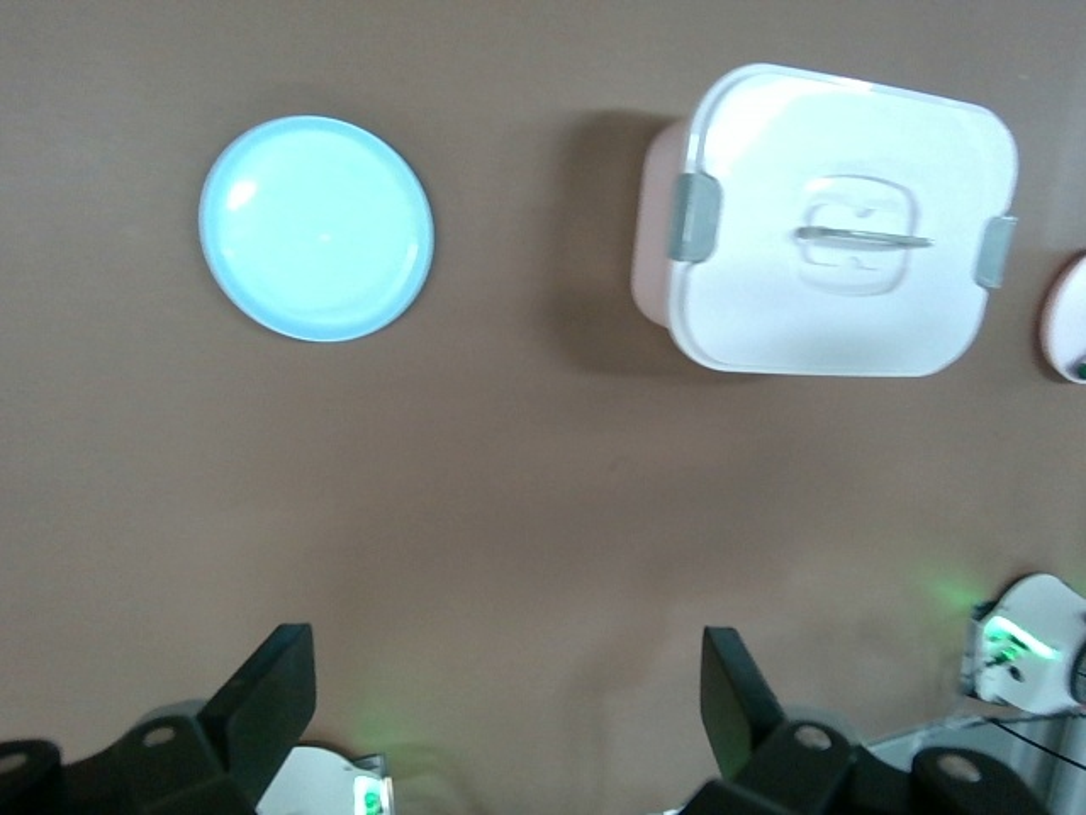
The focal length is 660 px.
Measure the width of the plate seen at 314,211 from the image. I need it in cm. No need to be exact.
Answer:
19 cm
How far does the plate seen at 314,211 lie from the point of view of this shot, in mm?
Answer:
556 mm
